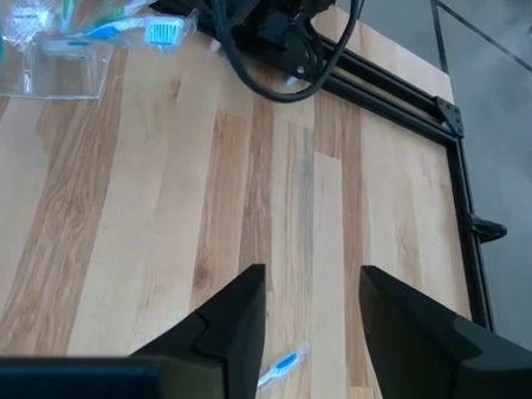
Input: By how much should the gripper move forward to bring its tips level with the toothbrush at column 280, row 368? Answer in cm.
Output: 19.1 cm
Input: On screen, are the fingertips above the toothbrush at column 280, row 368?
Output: Yes
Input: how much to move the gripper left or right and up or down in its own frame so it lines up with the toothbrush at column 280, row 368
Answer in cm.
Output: Left by 0.7 cm, down by 20.6 cm
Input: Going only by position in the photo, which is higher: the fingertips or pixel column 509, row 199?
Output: Pixel column 509, row 199
